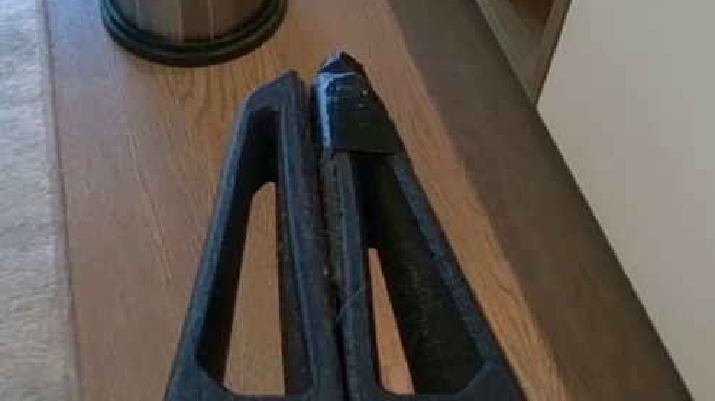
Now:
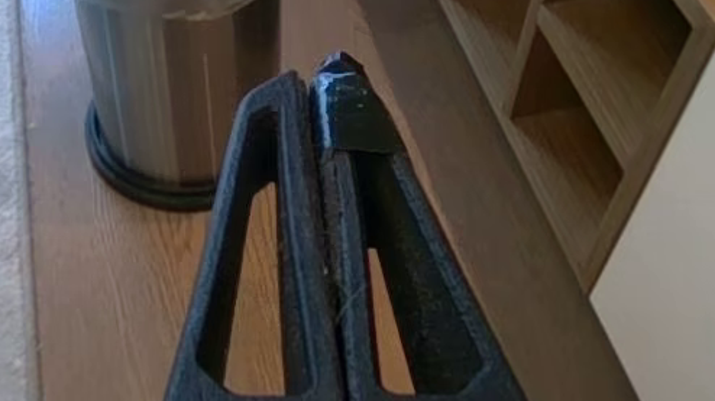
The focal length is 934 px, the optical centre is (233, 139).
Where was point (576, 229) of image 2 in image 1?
[525, 52]
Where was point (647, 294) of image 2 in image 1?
[580, 85]
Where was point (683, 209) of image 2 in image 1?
out of view
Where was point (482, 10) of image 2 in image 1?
out of view
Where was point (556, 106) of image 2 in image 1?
out of view
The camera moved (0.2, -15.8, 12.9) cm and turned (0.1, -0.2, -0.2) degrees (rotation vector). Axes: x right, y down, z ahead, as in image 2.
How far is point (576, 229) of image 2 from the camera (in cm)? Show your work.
Match in image 1: (525, 52)
Lens distortion: small
With the camera's turn undone = (525, 52) rotated by (-0.1, 0.2, 0.2) degrees = (529, 55)
Parallax in y = 55 - 229 = -174 px
Pixels from centre = 55 - 139 = -84 px
Depth = (focal length * move down - pixels from centre * move ahead) / parallax = (934 * (-15.8) - (-84) * 12.9) / (-174) = (-14757.2 - (-1083.6)) / (-174) = -13673.6 / (-174) = 78.6 cm
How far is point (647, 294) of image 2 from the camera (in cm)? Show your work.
Match in image 1: (580, 85)
Lens distortion: small
With the camera's turn undone = (580, 85) rotated by (-0.1, 0.2, 0.2) degrees = (584, 88)
Parallax in y = 88 - 294 = -206 px
Pixels from centre = 88 - 139 = -51 px
Depth = (focal length * move down - pixels from centre * move ahead) / parallax = (934 * (-15.8) - (-51) * 12.9) / (-206) = (-14757.2 - (-657.9)) / (-206) = -14099.3 / (-206) = 68.4 cm
